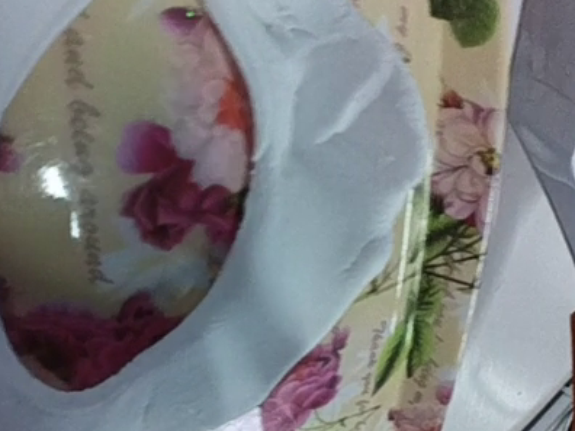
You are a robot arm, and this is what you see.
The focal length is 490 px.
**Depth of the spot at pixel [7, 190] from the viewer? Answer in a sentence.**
The z-distance from the camera to the spot at pixel [7, 190] is 0.069 m.

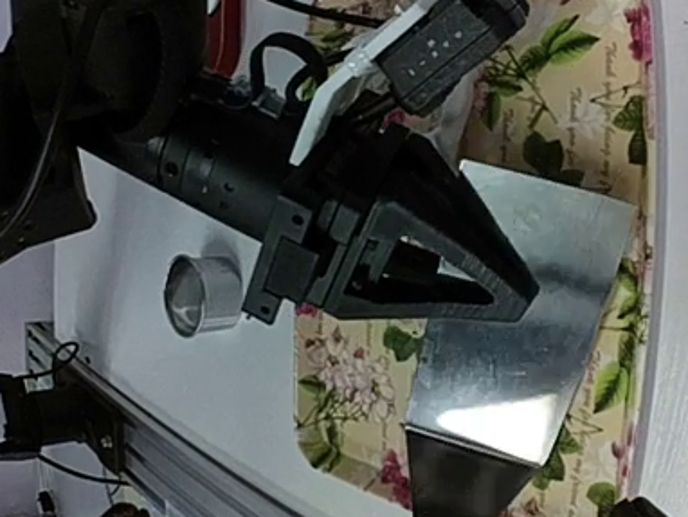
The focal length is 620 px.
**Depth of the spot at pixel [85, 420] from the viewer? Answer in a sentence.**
The z-distance from the camera to the spot at pixel [85, 420] is 0.631 m.

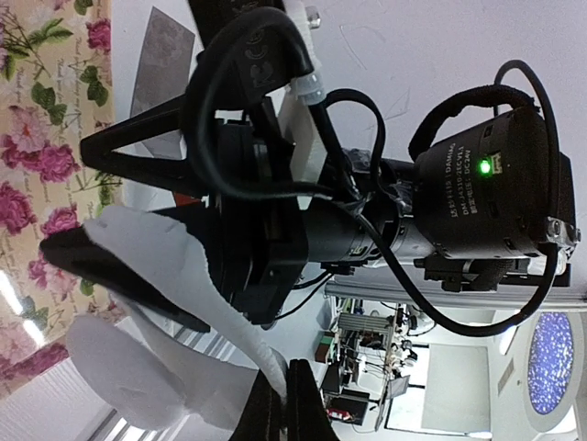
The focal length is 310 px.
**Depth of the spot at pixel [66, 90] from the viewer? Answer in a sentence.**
The z-distance from the camera to the spot at pixel [66, 90] is 0.184 m.

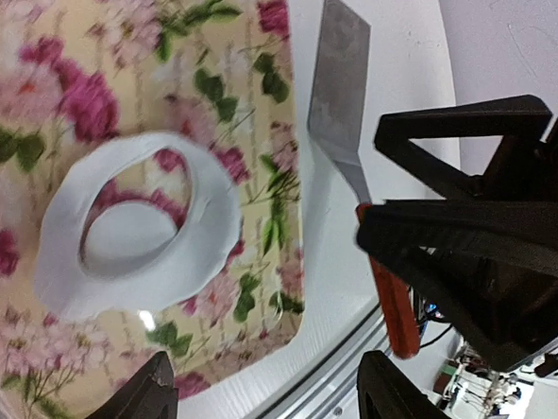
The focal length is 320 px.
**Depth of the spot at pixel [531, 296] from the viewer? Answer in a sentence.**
The z-distance from the camera to the spot at pixel [531, 296] is 0.078 m.

